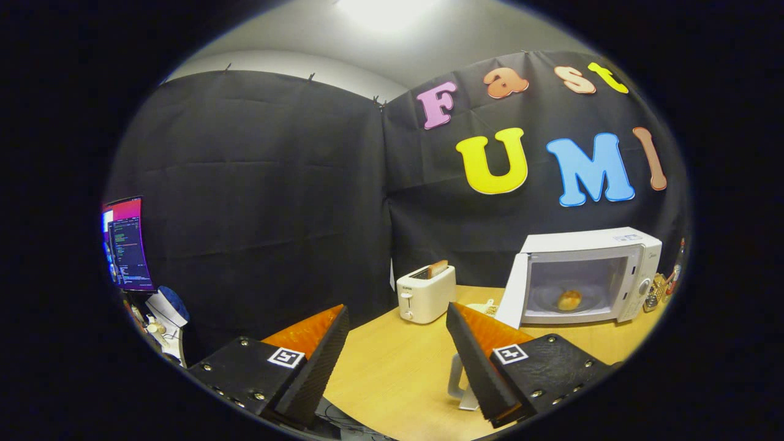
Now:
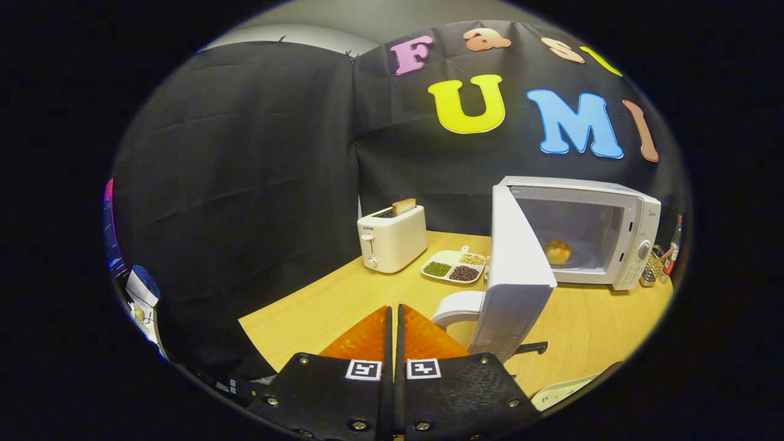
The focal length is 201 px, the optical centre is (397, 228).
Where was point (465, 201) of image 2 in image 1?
[491, 257]
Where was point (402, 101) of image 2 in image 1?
[431, 158]
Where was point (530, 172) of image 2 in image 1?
[550, 227]
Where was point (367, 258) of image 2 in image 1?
[403, 312]
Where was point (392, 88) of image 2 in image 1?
[422, 144]
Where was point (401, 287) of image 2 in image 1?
[433, 335]
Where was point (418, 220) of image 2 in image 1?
[450, 280]
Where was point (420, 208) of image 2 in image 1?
[451, 269]
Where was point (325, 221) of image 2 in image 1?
[360, 273]
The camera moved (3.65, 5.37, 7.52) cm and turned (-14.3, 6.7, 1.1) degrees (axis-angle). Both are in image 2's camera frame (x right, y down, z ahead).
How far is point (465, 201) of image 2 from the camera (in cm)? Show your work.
Same point in image 1: (491, 257)
Lens distortion: too large to triangulate
Estimated depth ≈ 75.2 cm
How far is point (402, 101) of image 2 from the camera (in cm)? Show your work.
Same point in image 1: (431, 158)
Lens distortion: too large to triangulate
Estimated depth ≈ 74.3 cm
